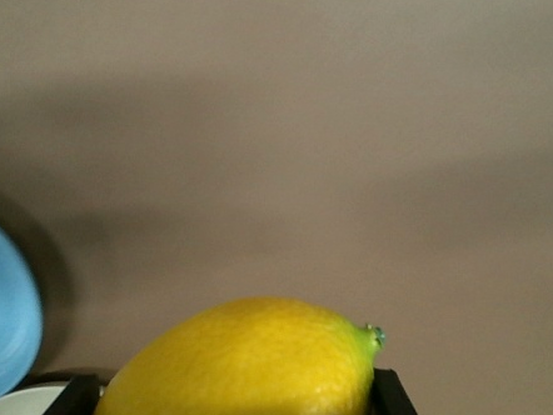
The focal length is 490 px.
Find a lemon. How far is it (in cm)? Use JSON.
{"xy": [242, 408], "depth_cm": 11.6}
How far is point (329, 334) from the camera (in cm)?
13.7
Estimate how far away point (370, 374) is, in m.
0.141
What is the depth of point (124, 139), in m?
0.312
